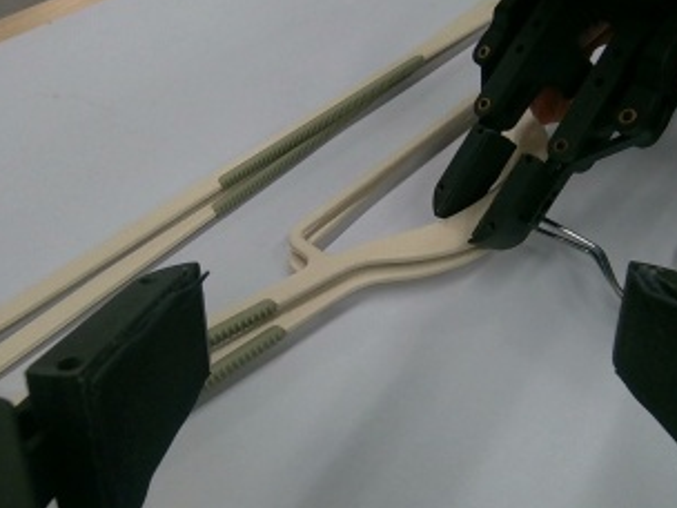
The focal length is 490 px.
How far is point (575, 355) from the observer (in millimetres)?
172

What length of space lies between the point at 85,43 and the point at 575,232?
0.345 m

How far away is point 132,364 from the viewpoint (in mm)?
72

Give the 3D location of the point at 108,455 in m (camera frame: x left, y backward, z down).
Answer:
(0.031, -0.067, 0.027)

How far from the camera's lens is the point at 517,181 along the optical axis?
17.5 centimetres

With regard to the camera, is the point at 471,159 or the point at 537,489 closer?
the point at 537,489

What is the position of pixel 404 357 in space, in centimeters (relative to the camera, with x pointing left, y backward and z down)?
(-2.4, -17.7, 3.8)

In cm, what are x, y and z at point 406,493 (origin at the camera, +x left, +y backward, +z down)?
(-2.1, -14.8, 7.4)

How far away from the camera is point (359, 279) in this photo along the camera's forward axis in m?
0.195

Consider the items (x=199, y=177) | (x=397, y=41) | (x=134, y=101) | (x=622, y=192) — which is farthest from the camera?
(x=397, y=41)

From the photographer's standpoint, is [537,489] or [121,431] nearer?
[121,431]

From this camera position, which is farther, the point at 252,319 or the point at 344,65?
the point at 344,65

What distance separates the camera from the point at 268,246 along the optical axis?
21.7cm

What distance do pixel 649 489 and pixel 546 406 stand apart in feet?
0.120

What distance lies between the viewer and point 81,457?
65mm

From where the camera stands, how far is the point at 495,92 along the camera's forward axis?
19.1 cm

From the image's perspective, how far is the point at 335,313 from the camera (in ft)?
0.628

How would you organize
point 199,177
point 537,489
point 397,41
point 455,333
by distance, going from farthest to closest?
point 397,41 > point 199,177 > point 455,333 > point 537,489

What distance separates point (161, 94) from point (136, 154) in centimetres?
5.7

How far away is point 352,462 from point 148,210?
15.3 cm

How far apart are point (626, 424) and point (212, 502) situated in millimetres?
137

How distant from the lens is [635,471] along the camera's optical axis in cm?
14.6

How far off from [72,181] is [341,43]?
189 mm
